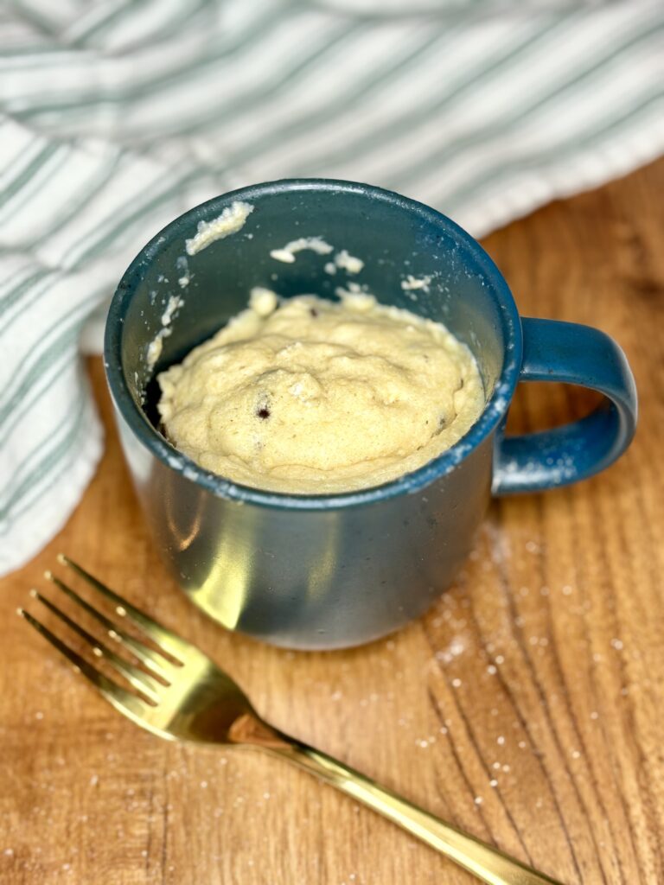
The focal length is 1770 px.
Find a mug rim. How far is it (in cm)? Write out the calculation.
Position in the image: (309, 500)
Opposite edges: (104, 352), (518, 359)
Apparent size = √((518 - 104)² + (359 - 352)²) = 414 px
Physical size ≈ 8.9 cm
Depth = focal length × physical size / apparent size = 1770 × 8.9 / 414 = 38.1 cm
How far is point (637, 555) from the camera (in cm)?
44.7
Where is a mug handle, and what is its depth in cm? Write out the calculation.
Position in the image: (581, 436)
Opposite edges: (540, 490), (595, 329)
Apparent size = √((595 - 540)² + (490 - 329)²) = 170 px
Physical size ≈ 4.0 cm
Depth = focal length × physical size / apparent size = 1770 × 4.0 / 170 = 41.6 cm
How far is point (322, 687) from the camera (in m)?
0.424
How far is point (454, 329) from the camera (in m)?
0.426
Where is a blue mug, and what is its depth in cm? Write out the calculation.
Position in the image: (357, 529)
Opposite edges: (126, 449), (631, 374)
Apparent size = √((631 - 126)² + (449 - 374)²) = 511 px
Physical size ≈ 11.5 cm
Depth = focal length × physical size / apparent size = 1770 × 11.5 / 511 = 39.8 cm
